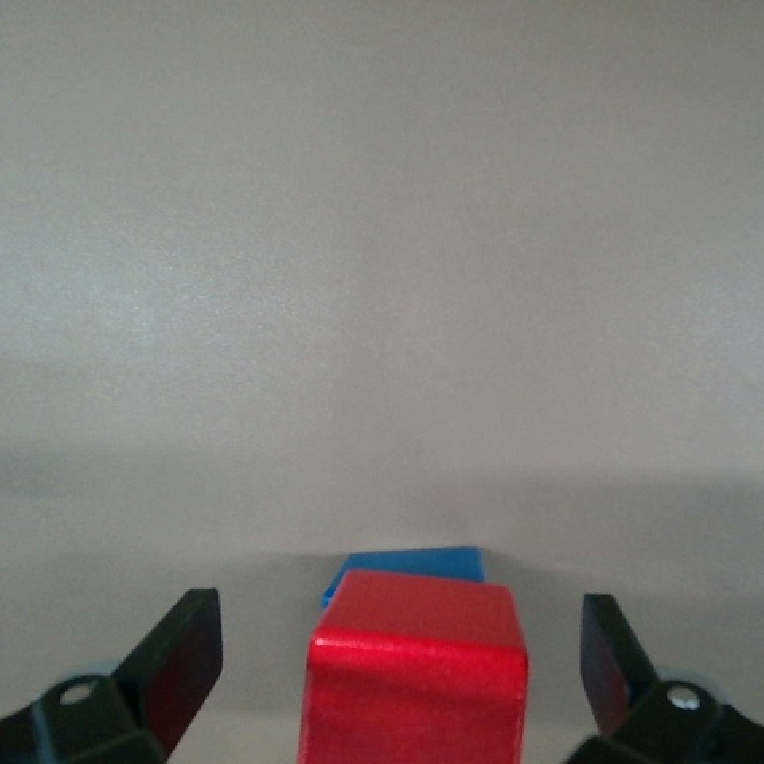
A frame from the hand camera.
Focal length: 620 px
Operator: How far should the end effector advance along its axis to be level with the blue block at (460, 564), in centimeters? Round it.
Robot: ~5 centimeters
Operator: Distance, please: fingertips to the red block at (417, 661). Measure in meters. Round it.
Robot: ~0.02 meters
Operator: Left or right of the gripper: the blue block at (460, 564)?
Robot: Right
